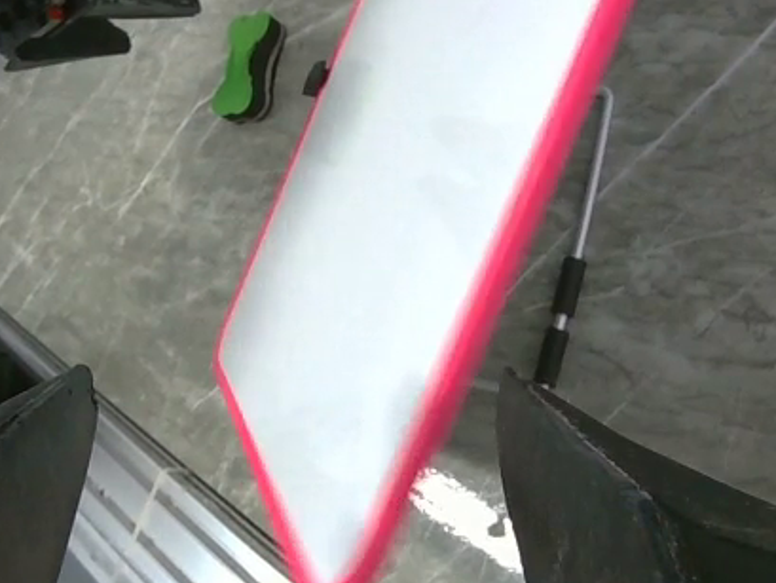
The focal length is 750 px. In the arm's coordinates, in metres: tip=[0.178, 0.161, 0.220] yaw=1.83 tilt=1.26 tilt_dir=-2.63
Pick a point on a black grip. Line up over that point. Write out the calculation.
Black grip: pixel (573, 291)
Spot straight below the gripper: (399, 412)
Offset right in the picture ≈ -0.016 m (as if seen from straight overhead; perspective puts the point's pixel right of the landing spot)
Offset up in the picture ≈ 0.077 m
Picture right, in the arm's axes = (cos(yaw), sin(yaw)) = (cos(1.83), sin(1.83)) = (-0.256, 0.967)
Picture up, in the arm's axes = (-sin(yaw), cos(yaw)) = (-0.967, -0.256)
Move = offset right × picture right + offset up × picture up = -0.016 × (-0.256, 0.967) + 0.077 × (-0.967, -0.256) = (-0.070, -0.035) m
Goal = tip + move = (0.178, 0.161) + (-0.070, -0.035) = (0.108, 0.126) m
Distance to move = √((-0.070)² + (-0.035)²) = 0.078 m
Lined up to begin with (within 0.02 m)? 0.078 ≥ 0.02, so no
